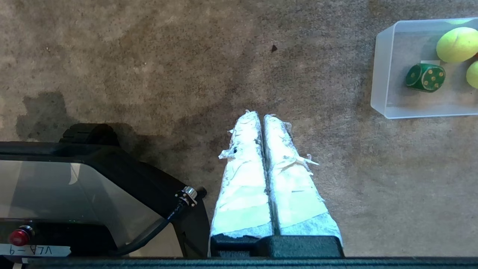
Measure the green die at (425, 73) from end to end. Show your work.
Real span ≈ 5.3 cm
Edges: (422, 90), (428, 64)
Span in pixels = √((428 - 422)² + (90 - 64)²) = 27 px
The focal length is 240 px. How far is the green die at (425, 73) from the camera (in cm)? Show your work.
Depth = focal length · real span / span in pixels = 240 · 5.3 / 27 = 47.1 cm
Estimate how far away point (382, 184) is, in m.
0.609
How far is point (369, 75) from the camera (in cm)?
53.6
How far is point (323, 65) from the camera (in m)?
0.533
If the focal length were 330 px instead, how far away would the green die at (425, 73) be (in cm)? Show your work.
Depth = focal length · real span / span in pixels = 330 · 5.3 / 27 = 64.8 cm
